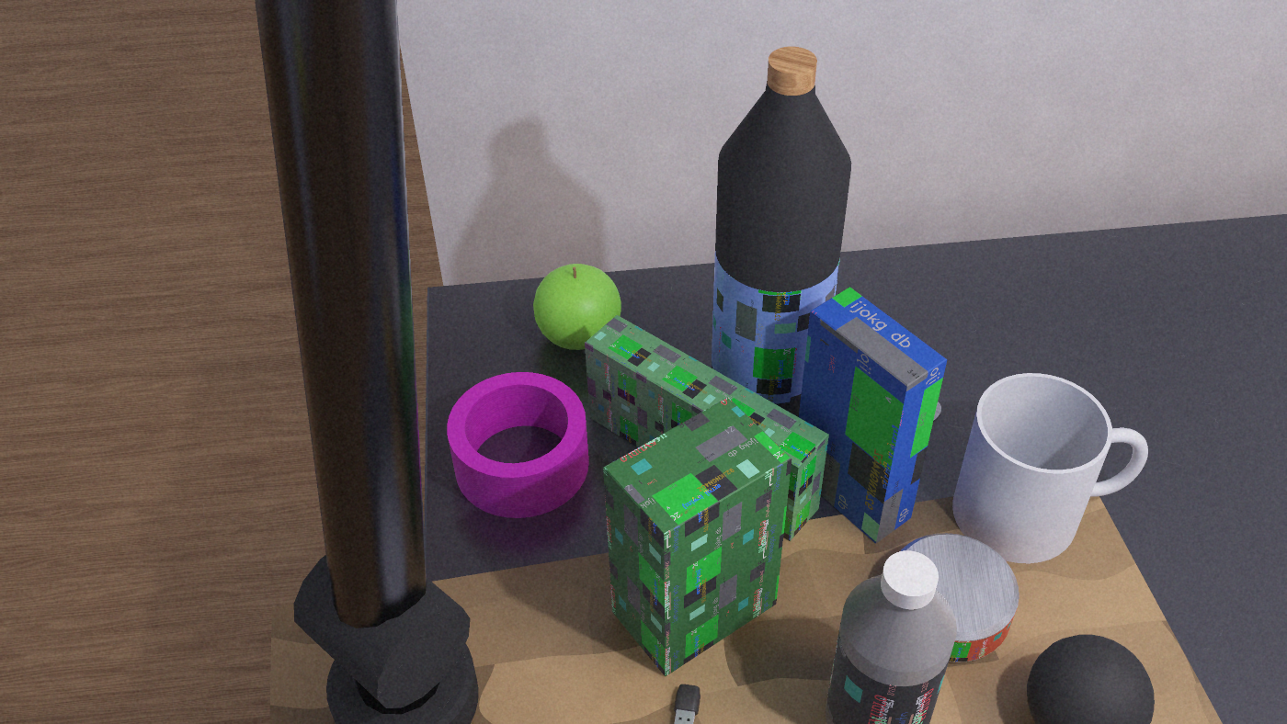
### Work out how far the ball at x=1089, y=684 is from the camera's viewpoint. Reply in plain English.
29.7 inches or so.

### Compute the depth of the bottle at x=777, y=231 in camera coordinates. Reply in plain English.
It's roughly 32.6 inches from the lens.

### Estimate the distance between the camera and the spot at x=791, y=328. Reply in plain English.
About 35.2 inches.

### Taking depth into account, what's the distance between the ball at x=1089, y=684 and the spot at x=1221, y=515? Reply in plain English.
Roughly 9.6 inches.

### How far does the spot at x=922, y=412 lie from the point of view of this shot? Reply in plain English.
About 32.5 inches from the camera.

